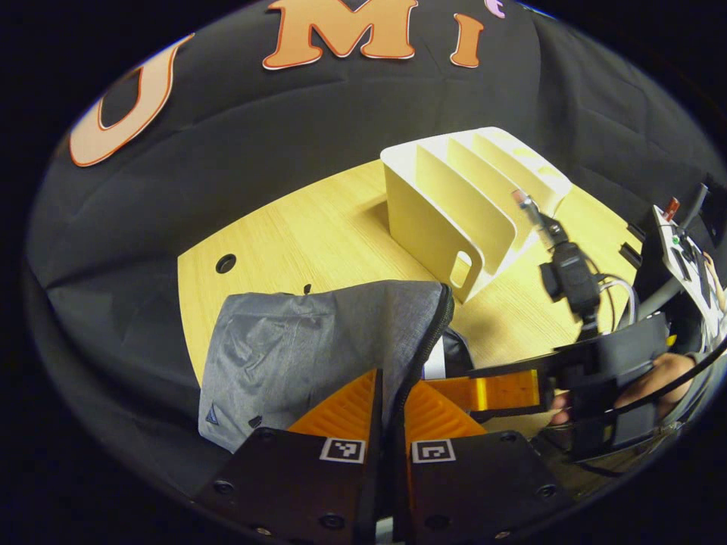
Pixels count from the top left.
### The table at pixel (310, 235) or the bookshelf at pixel (466, 200), farther from camera?
table

### Taking depth into account, what's the distance between the table at pixel (310, 235) and the bookshelf at pixel (466, 200) in millimeters?
317

### depth of the surface at (232, 352)
Use millimeters.
324

### I'm trying to figure out if the surface at (429, 278) or the surface at (316, 356) is closer to the camera. Which?
surface at (316, 356)

